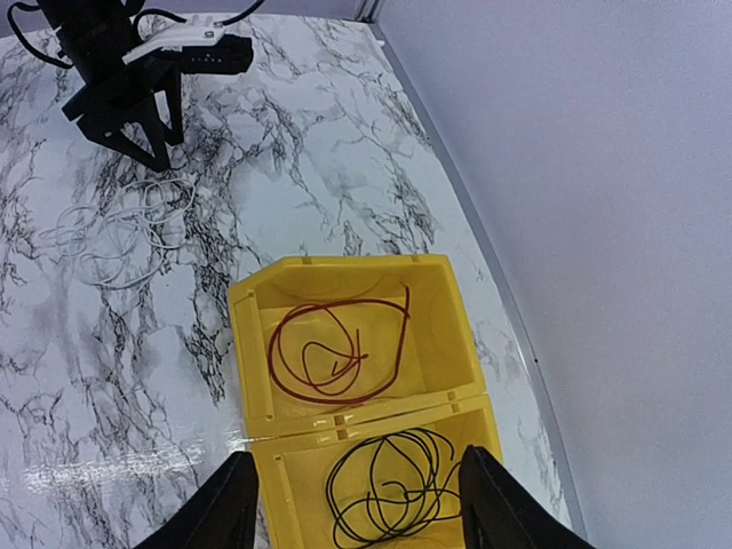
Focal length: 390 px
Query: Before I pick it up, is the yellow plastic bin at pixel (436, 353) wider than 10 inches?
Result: no
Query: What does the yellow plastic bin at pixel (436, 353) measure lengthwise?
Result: 7.1 inches
